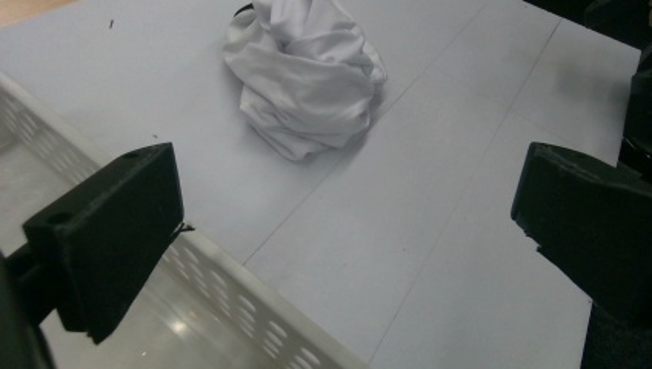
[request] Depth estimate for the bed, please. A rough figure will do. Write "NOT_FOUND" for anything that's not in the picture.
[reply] NOT_FOUND
[request] The cloth and pixel column 380, row 142: which one is nearer to the camera? Write "NOT_FOUND" for anything that's not in the picture.
[reply] The cloth.
